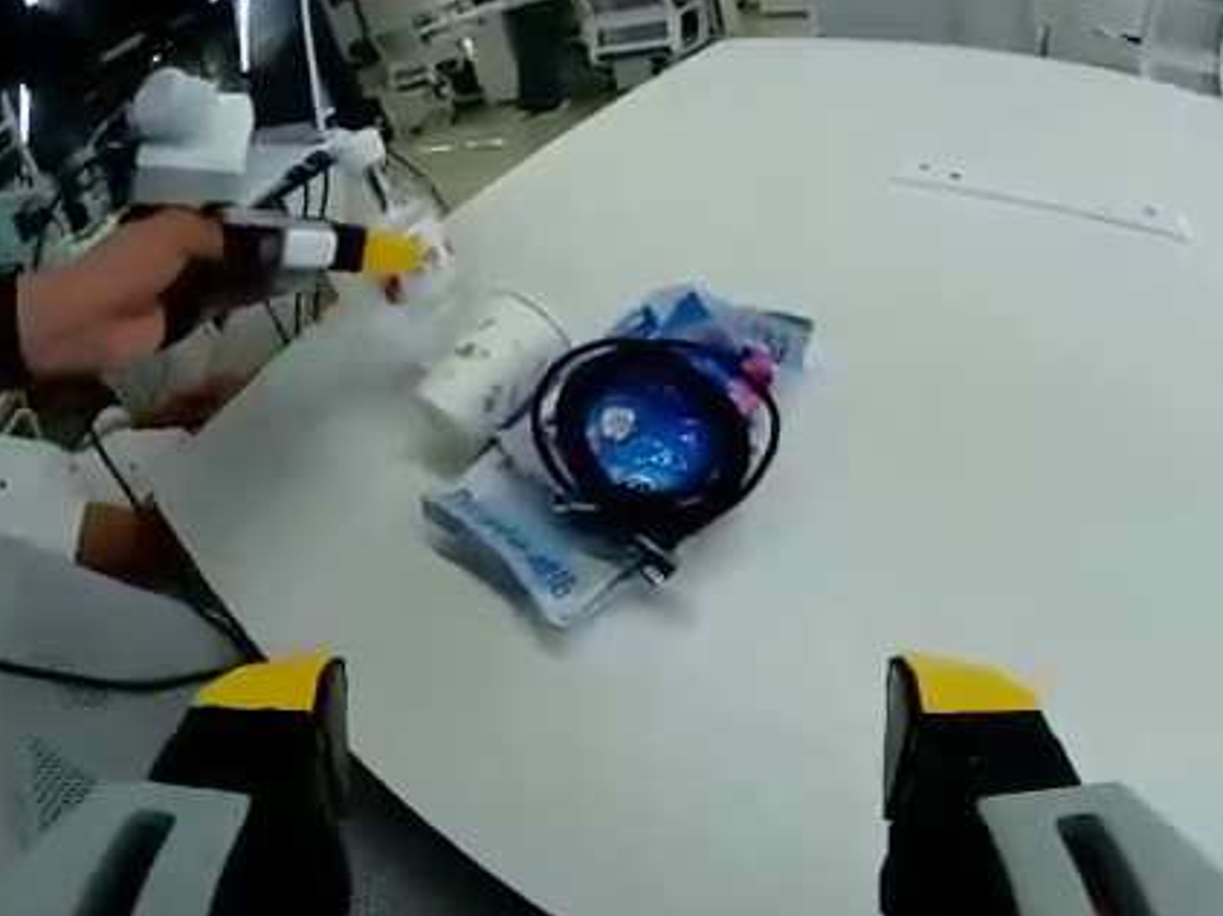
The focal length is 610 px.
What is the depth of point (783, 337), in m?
0.331
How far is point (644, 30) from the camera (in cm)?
264.3
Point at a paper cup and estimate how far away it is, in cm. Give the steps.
Position in the image: (485, 378)
Edge pixels: (443, 430), (537, 309)
Size in pixels = √((537 - 443)² + (430 - 309)²) = 153 px
Physical size ≈ 8.6 cm
Distance from the camera = focal length · physical size / size in pixels = 610 · 8.6 / 153 = 34.3 cm
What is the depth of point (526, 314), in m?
0.344
